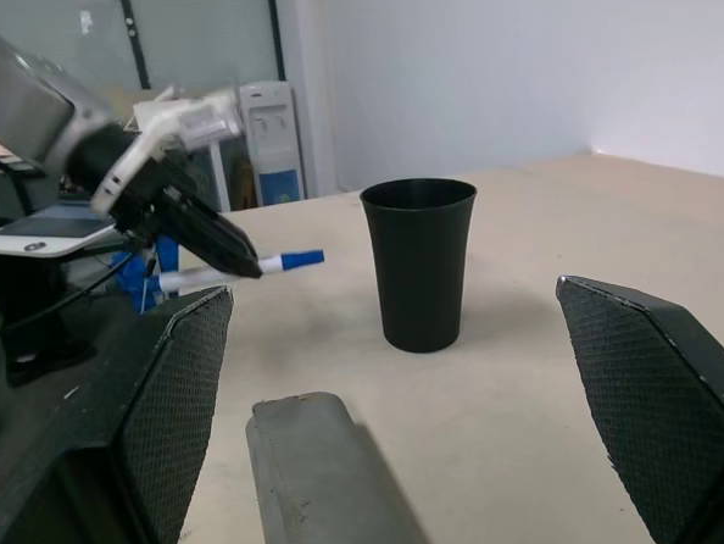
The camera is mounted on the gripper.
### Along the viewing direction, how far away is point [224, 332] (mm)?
Somewhere near 97 mm.

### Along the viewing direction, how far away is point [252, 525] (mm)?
Somewhere near 241 mm.

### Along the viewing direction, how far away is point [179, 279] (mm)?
Somewhere near 357 mm.

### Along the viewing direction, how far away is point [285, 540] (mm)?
Somewhere near 198 mm.

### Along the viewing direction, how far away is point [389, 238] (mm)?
Somewhere near 331 mm.

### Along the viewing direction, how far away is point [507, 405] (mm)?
Somewhere near 304 mm.

